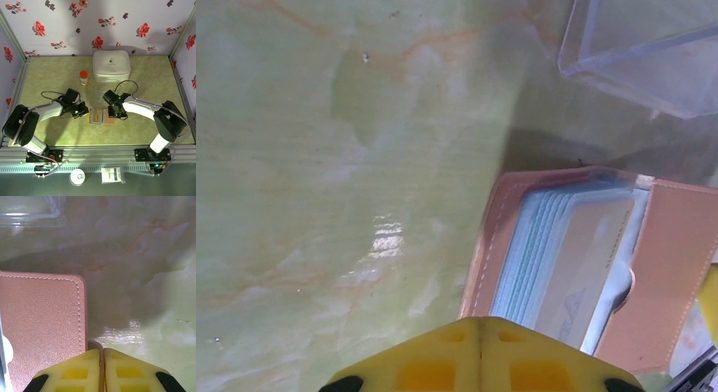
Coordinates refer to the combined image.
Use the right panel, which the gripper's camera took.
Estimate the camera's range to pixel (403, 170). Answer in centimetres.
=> Close to 10.0 cm.
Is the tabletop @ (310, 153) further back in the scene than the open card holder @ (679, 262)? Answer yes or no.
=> no
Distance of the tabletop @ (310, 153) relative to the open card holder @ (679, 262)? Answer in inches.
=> 6.6 in or so.
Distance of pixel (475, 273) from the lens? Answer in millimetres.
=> About 132 mm.
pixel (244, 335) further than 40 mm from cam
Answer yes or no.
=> yes
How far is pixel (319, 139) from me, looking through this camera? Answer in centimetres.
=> The camera is 8.5 cm from pixel (319, 139).
